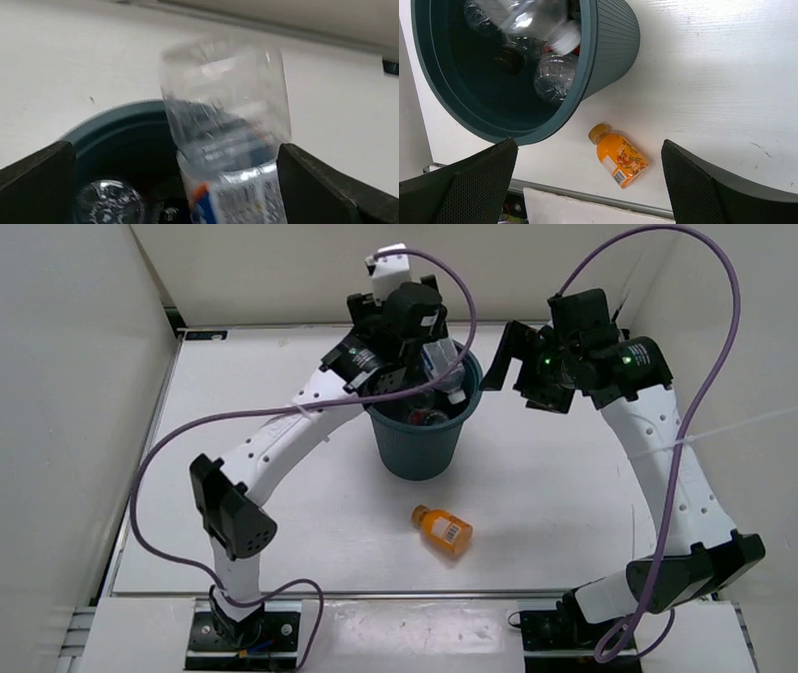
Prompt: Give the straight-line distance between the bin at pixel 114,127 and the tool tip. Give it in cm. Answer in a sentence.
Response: That's about 11.6 centimeters.

